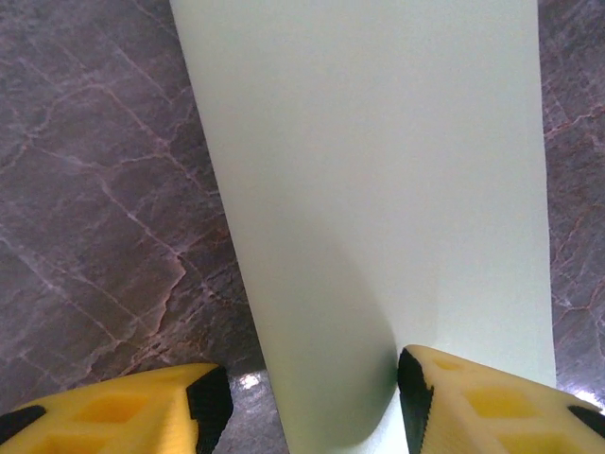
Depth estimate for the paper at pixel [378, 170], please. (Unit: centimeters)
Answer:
8.9 cm
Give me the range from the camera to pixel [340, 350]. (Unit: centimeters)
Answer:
9.6 cm
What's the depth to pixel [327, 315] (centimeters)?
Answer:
9.3 cm
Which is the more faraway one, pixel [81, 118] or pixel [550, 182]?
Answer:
Pixel [550, 182]
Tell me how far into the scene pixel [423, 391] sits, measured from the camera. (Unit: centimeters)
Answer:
7.2 cm
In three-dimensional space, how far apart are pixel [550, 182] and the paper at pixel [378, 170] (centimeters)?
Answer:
5.5 cm
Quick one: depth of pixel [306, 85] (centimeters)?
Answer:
8.0 cm
